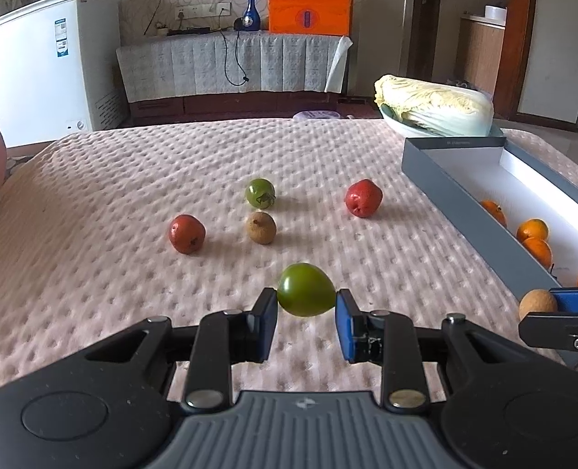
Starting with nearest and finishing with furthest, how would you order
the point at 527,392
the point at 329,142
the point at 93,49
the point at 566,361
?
1. the point at 527,392
2. the point at 566,361
3. the point at 329,142
4. the point at 93,49

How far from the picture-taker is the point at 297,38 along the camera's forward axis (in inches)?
59.37

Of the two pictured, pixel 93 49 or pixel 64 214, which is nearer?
pixel 64 214

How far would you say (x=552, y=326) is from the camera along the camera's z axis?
0.412ft

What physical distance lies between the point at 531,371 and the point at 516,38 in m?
2.899

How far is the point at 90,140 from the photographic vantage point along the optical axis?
0.493m

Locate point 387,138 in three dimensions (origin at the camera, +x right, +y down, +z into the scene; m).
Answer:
(0.146, -0.143, 0.484)

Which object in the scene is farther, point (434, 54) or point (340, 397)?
point (434, 54)

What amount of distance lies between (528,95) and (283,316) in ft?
9.582

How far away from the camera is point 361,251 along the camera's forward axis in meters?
0.282

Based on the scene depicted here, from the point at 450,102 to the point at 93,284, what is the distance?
0.504 m

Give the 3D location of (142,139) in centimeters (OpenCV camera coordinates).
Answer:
(-22.8, -14.3, 48.1)

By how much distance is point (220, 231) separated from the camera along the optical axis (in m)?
0.304

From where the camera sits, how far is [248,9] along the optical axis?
5.374ft

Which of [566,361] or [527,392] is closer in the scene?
[527,392]

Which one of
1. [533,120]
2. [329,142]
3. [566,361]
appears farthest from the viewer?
[533,120]

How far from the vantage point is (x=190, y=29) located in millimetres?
1767

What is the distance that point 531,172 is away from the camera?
0.363 meters

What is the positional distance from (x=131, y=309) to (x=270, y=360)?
109 millimetres

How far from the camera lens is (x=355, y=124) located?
51.6 cm

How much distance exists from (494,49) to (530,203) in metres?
3.011

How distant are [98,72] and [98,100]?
0.157 metres

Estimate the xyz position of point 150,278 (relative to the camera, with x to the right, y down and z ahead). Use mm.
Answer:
(-110, 35, 256)
